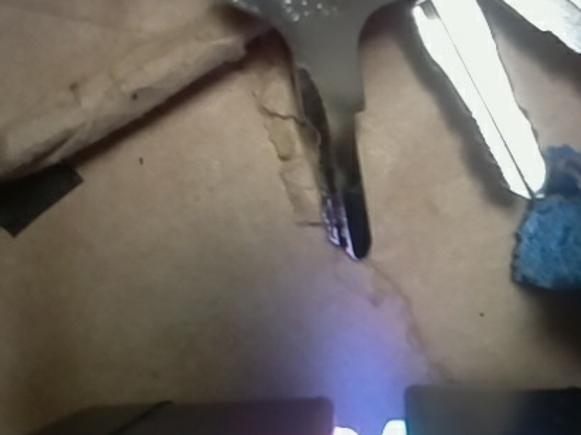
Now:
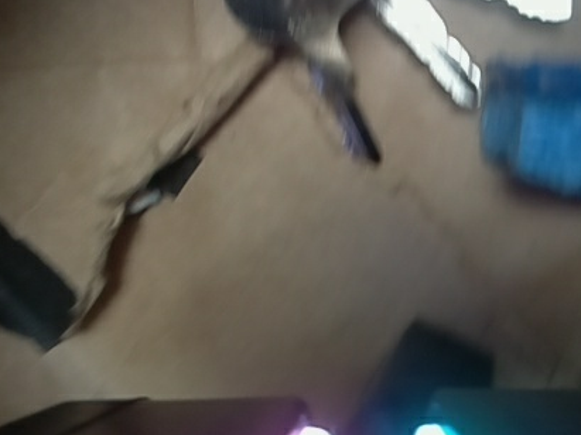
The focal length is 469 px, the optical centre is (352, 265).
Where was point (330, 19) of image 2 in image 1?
[349, 18]
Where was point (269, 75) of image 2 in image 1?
[227, 79]
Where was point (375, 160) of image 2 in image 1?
[361, 247]
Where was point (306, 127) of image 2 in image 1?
[264, 174]
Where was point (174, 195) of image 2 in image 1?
[15, 230]
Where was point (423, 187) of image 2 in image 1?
[423, 303]
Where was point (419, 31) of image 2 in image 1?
[468, 75]
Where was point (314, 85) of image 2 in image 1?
[295, 113]
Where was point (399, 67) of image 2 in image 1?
[425, 121]
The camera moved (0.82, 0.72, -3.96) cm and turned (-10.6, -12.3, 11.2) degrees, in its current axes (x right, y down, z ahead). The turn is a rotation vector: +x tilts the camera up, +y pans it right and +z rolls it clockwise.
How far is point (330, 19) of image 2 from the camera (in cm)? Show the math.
Match in image 1: (349, 18)
Lens distortion: too large to triangulate
Estimated depth ≈ 8.7 cm
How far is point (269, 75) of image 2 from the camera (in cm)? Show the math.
Match in image 1: (227, 79)
Lens distortion: small
Without the rotation = (227, 79) rotated by (10.6, 12.3, -11.2) degrees = (280, 1)
Parallax in y = 1 − 75 = -74 px
Pixels from centre = 1 − 265 = -264 px
Depth = (focal length × move down − pixels from centre × move ahead) / parallax = (469 × 0.72 − (-264) × (-3.96)) / (-74) = (337.68 − 1045.44) / (-74) = -707.76 / (-74) = 9.6 cm
